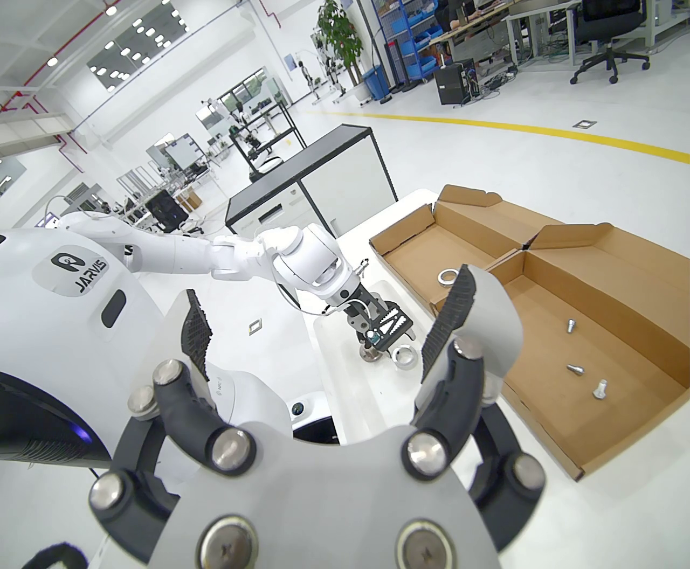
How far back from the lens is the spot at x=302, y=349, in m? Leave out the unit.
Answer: 1.655
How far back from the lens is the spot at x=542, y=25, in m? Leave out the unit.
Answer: 2.964
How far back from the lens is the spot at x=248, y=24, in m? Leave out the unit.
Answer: 4.714
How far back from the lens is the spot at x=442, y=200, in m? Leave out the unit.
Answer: 0.765
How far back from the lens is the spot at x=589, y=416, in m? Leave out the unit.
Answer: 0.333
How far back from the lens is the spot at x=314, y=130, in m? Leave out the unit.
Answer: 4.359
